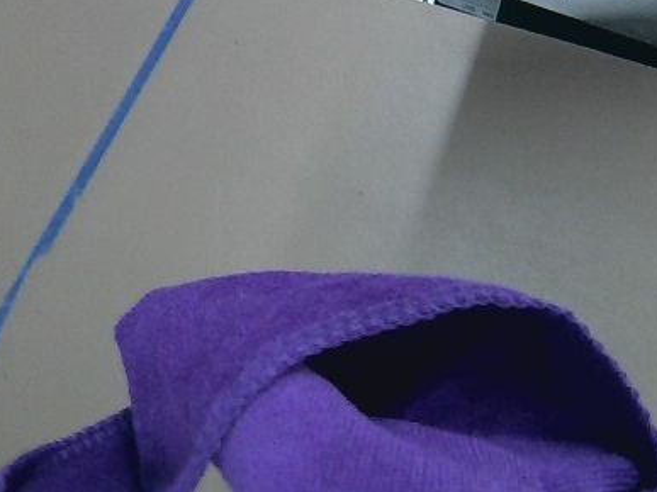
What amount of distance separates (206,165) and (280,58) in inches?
3.77

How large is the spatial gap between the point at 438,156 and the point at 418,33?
0.099m

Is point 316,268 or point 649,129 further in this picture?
point 649,129

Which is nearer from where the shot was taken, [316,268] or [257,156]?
[316,268]

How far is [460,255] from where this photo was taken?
1.590 ft

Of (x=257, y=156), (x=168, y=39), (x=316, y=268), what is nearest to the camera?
(x=316, y=268)

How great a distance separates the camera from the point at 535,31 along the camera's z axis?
23.86 inches

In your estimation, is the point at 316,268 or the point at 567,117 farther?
the point at 567,117

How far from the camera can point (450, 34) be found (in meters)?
0.548

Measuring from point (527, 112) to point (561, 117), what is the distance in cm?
2.2

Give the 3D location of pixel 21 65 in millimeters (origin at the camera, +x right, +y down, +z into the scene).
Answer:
(-216, -127, 547)

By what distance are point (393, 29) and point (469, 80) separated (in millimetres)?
66

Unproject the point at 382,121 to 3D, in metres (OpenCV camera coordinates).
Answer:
(0.036, -0.083, 0.522)

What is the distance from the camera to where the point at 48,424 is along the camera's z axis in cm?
45.0

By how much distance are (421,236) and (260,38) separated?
18.7 centimetres

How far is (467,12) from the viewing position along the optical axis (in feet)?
2.005

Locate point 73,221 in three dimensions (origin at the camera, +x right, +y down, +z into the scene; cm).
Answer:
(-16.3, -1.6, 50.0)

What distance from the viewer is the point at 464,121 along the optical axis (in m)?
0.521

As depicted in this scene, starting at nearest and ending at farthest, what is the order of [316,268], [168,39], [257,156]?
[316,268], [257,156], [168,39]

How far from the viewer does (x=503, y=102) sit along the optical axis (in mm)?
525

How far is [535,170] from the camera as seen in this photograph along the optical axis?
0.506 metres

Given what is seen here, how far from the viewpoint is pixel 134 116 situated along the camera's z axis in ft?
1.735

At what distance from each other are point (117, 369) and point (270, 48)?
0.243 m
